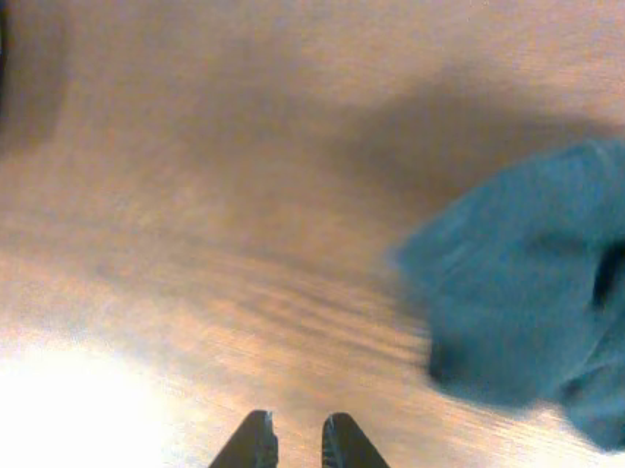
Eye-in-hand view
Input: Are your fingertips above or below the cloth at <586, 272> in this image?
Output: below
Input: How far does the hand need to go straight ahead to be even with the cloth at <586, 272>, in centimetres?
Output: 18.5 centimetres
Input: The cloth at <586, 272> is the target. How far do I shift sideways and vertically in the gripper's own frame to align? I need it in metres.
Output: 0.172 metres right / 0.052 metres down
